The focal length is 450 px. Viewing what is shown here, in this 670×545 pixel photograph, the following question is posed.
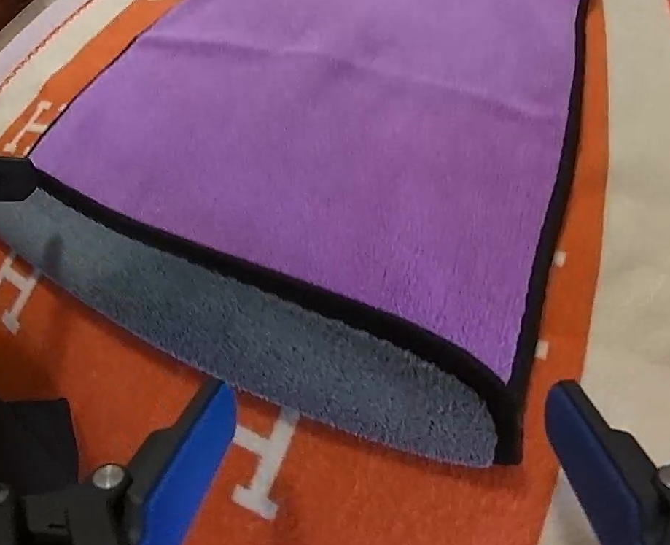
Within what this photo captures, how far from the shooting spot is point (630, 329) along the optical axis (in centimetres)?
14.4

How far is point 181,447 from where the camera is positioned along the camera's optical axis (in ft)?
0.28

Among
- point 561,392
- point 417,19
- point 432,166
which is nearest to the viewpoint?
point 561,392

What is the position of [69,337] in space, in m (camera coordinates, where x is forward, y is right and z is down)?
(0.171, -0.118, 0.029)

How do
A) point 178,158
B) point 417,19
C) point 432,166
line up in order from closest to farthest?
point 432,166, point 178,158, point 417,19

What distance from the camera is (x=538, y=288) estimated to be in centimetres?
15.3

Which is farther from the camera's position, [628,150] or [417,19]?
[417,19]

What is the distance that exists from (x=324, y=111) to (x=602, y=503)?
193mm

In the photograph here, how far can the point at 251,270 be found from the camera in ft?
0.48

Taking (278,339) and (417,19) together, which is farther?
(417,19)

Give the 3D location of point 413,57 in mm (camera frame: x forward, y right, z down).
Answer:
(218, 40, -116)

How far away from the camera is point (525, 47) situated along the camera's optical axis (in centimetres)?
21.6

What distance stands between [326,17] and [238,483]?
25.4 centimetres

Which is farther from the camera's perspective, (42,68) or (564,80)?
(42,68)

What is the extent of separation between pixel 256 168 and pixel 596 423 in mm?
165

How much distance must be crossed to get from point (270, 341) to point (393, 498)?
0.212ft

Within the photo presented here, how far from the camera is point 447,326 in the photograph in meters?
0.15

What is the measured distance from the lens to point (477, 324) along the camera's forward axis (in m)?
0.15

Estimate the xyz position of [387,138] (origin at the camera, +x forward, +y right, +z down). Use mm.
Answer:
(192, 23, -60)

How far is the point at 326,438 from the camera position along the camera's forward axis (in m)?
0.14

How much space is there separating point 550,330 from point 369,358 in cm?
7.1

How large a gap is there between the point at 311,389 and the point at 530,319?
80 mm

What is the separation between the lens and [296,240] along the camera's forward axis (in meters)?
0.17
